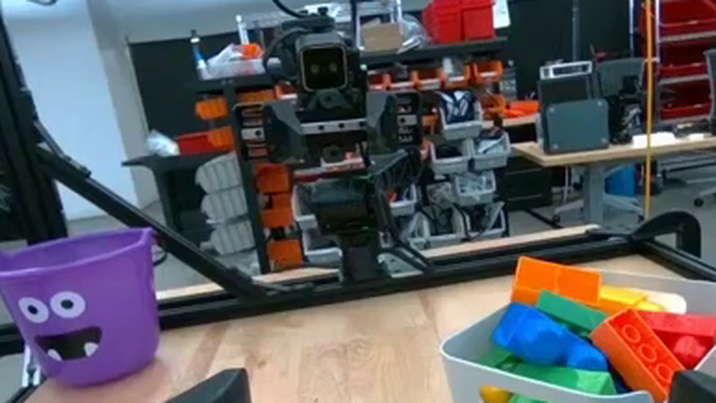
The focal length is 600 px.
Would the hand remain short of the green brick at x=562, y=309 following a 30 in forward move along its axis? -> No
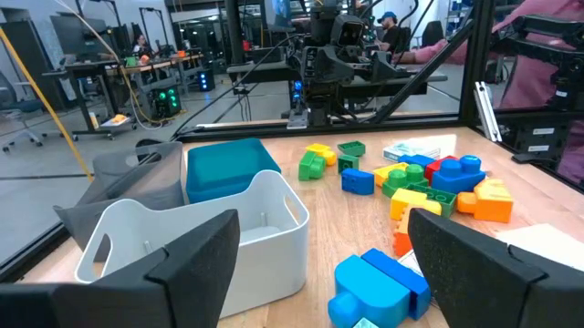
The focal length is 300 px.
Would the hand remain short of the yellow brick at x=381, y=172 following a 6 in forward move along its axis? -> Yes
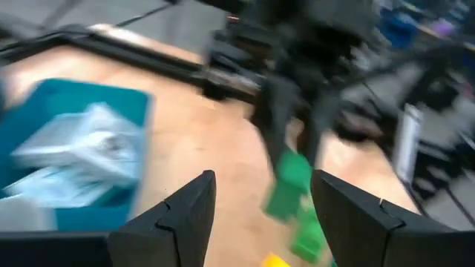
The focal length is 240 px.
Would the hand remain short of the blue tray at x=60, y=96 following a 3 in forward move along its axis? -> Yes
